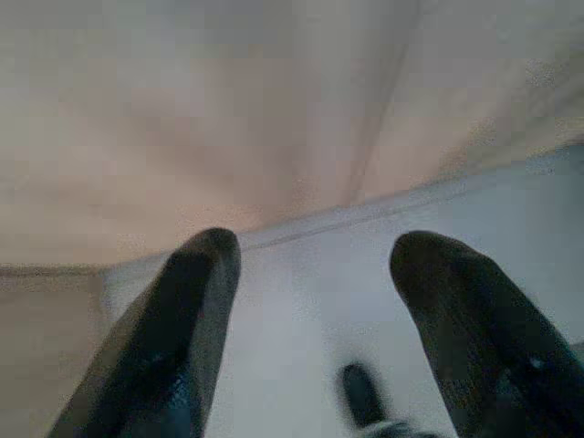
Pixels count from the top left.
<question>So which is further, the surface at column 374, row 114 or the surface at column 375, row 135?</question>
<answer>surface at column 375, row 135</answer>
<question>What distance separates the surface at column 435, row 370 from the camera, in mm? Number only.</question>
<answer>83</answer>
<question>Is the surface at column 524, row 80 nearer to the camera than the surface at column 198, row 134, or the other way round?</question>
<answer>surface at column 198, row 134</answer>
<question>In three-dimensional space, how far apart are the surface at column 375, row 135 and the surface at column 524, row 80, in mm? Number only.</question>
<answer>127</answer>
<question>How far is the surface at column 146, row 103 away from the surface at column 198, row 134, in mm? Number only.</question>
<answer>57</answer>
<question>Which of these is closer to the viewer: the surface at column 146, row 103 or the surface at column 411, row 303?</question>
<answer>surface at column 411, row 303</answer>
